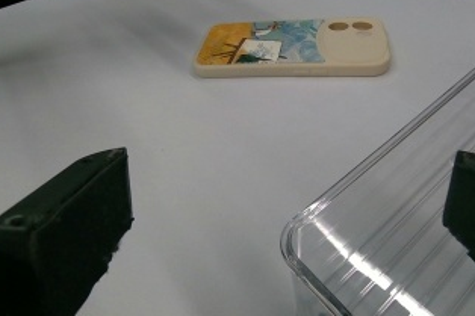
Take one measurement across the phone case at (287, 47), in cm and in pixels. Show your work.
Real size: about 16.4 cm
Edge pixels: (200, 49), (387, 45)
Apparent size = sqrt((387 - 200)^2 + (49 - 45)^2) = 187 px
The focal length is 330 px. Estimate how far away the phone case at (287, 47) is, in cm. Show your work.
Distance = focal length * real size / apparent size = 330 * 16.4 / 187 = 28.9 cm
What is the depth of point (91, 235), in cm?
6.9
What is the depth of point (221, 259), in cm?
17.7
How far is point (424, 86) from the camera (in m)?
0.243
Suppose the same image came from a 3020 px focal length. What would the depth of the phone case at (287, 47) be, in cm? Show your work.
Distance = focal length * real size / apparent size = 3020 * 16.4 / 187 = 264.9 cm
